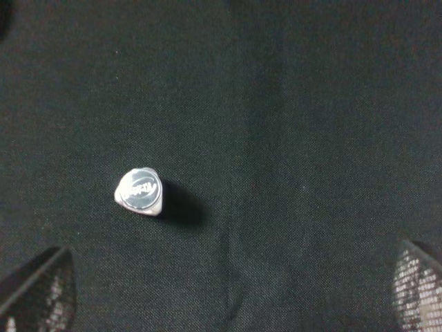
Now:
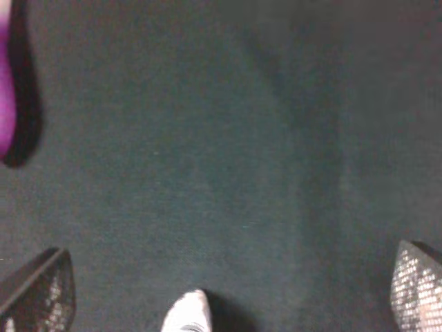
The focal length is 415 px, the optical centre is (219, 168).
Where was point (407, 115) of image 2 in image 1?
[336, 37]
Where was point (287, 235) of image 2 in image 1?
[236, 132]
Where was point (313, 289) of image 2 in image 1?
[259, 180]
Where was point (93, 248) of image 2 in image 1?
[51, 134]
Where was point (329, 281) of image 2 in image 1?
[272, 173]
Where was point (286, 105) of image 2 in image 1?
[236, 21]
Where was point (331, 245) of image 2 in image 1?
[274, 142]
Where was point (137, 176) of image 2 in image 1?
[98, 71]
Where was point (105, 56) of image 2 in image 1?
out of view
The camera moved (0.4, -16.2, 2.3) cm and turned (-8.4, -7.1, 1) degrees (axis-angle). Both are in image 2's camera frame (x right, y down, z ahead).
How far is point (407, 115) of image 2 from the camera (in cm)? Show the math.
Same point in image 1: (336, 37)
Lens distortion: small
Corrected for the turn = (336, 37) rotated by (8.4, 7.1, -1) degrees = (400, -45)
Disparity in y = -45 − 115 = -160 px
Pixels from centre = -45 − 168 = -213 px
Depth = (focal length × move down − pixels from centre × move ahead) / disparity = (415 × (-16.2) − (-213) × 2.3) / (-160) = (-6723 − (-489.9)) / (-160) = -6233.1 / (-160) = 39.0 cm
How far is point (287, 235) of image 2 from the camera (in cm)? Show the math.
Same point in image 1: (236, 132)
Lens distortion: small
Corrected for the turn = (236, 132) rotated by (8.4, 7.1, -1) degrees = (288, 68)
Disparity in y = 68 − 235 = -167 px
Pixels from centre = 68 − 168 = -100 px
Depth = (focal length × move down − pixels from centre × move ahead) / disparity = (415 × (-16.2) − (-100) × 2.3) / (-167) = (-6723 − (-230)) / (-167) = -6493 / (-167) = 38.9 cm
